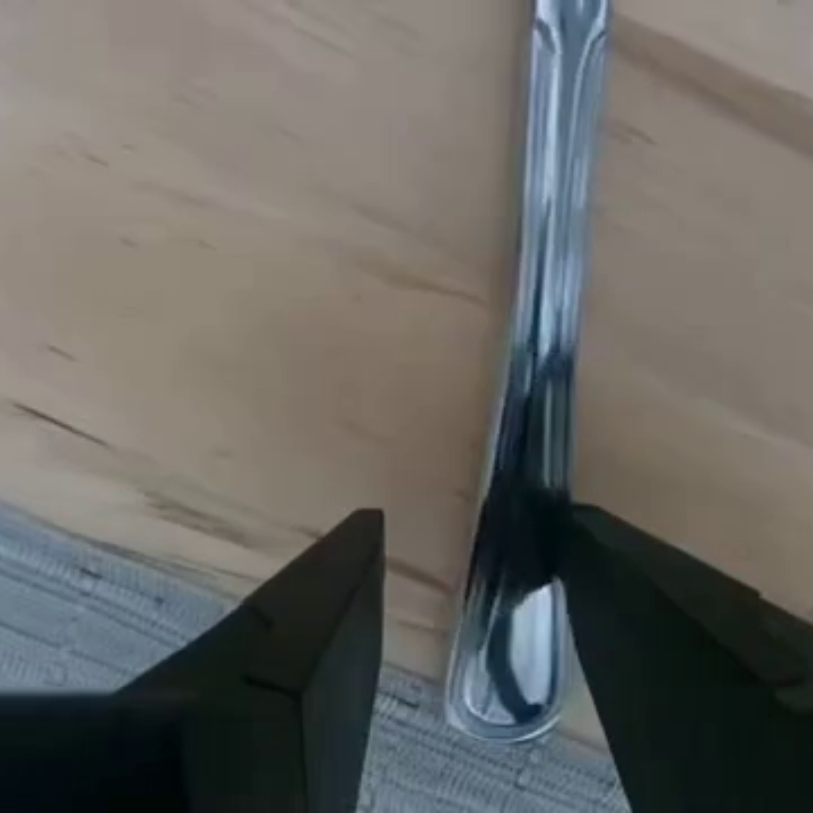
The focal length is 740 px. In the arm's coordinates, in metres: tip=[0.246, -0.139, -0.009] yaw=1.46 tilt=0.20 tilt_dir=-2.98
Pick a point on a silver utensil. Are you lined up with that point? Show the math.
Silver utensil: at (511, 644)
Going straight down, the gripper lands at: (470, 534)
Error right in the image ≈ 0.007 m
Error up in the image ≈ -0.017 m
Image right, in the arm's axes = (cos(yaw), sin(yaw)) = (cos(1.46), sin(1.46)) = (0.111, 0.994)
Image up, in the arm's axes = (-sin(yaw), cos(yaw)) = (-0.994, 0.111)
Move = error right × image right + error up × image up = 0.007 × (0.111, 0.994) + (-0.017) × (-0.994, 0.111) = (0.018, 0.005) m
Goal = tip + move = (0.246, -0.139) + (0.018, 0.005) = (0.264, -0.134) m
Length of the move = √(0.018² + 0.005²) = 0.019 m
Lined up (within 0.02 m)? 0.019 < 0.02, so yes
